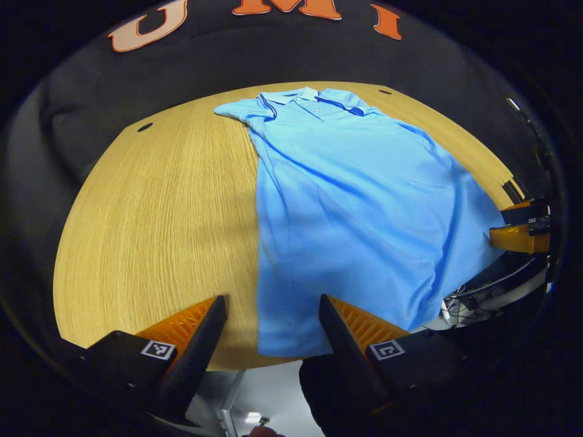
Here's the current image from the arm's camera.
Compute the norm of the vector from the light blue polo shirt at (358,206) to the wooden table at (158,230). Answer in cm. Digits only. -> 23.0
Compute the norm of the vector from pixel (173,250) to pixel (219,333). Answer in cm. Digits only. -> 11.3
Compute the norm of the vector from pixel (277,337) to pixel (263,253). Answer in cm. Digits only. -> 8.5
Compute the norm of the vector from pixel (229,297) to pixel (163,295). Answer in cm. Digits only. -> 7.1
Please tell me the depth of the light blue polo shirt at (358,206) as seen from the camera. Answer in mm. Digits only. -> 198
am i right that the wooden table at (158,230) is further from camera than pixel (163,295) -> Yes.
